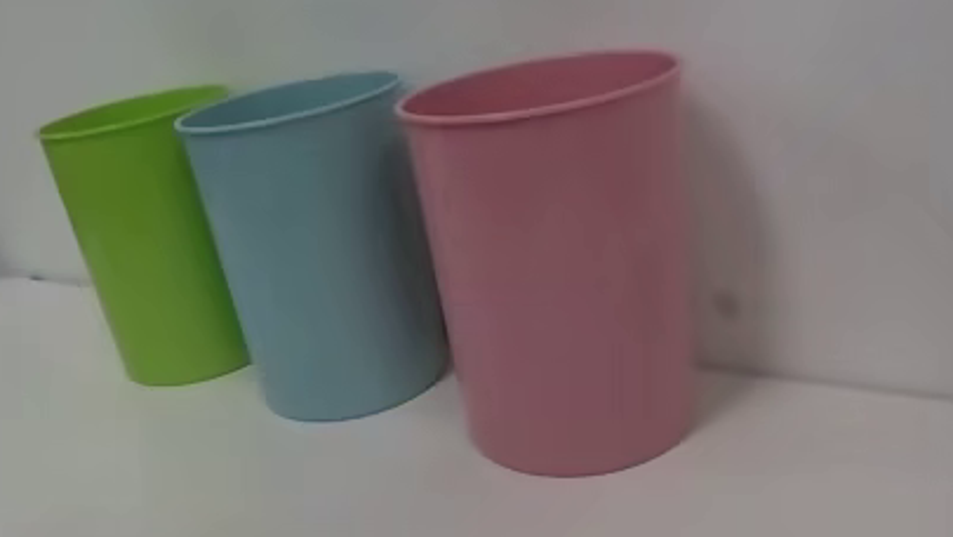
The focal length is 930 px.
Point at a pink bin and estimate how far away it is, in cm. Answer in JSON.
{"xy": [558, 264], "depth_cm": 50.4}
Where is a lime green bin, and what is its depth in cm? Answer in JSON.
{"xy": [149, 234], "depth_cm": 73.7}
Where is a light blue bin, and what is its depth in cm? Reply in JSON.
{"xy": [325, 246], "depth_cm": 62.4}
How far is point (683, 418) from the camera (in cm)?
57.1
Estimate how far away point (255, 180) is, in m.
0.608
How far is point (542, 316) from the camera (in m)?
0.520
